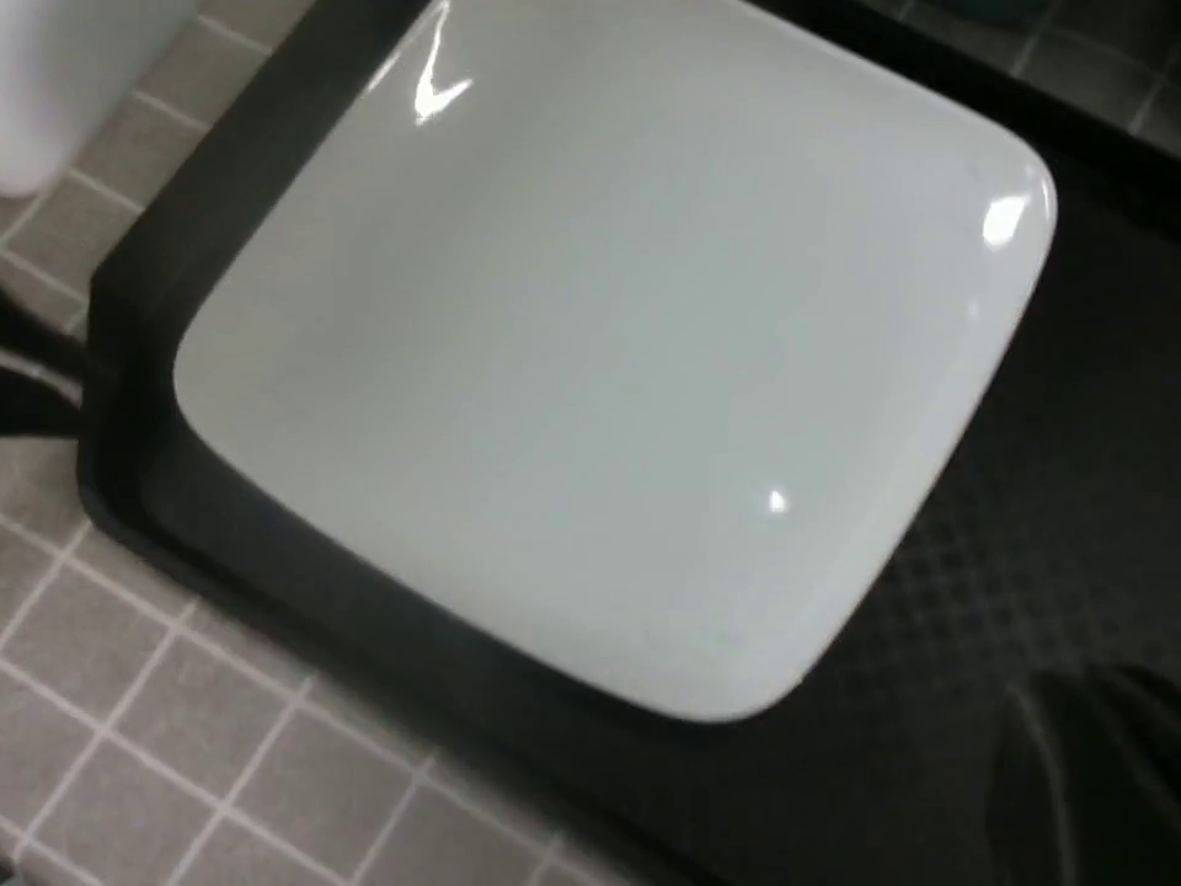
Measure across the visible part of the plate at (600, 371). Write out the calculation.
Physical size: about 24.3 cm
Opposite edges: (328, 135), (929, 490)
Apparent size = sqrt((929 - 328)^2 + (490 - 135)^2) = 698 px
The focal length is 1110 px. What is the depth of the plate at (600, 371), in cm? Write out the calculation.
Depth = focal length * physical size / apparent size = 1110 * 24.3 / 698 = 38.6 cm
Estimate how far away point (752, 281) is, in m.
0.397
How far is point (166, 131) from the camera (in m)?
0.422
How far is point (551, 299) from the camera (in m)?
0.397
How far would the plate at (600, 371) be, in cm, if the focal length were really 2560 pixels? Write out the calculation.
Depth = focal length * physical size / apparent size = 2560 * 24.3 / 698 = 89.1 cm
